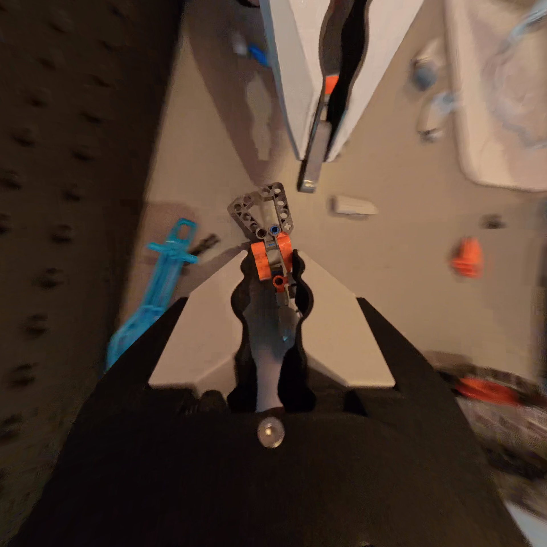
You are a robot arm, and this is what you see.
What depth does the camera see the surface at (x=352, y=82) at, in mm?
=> 90 mm
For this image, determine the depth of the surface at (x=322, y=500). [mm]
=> 41 mm
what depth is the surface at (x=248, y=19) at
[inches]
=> 6.9 in
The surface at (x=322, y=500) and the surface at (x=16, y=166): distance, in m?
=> 0.172 m
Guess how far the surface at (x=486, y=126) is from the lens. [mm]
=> 252 mm
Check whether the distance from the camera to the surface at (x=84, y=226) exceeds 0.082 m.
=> yep
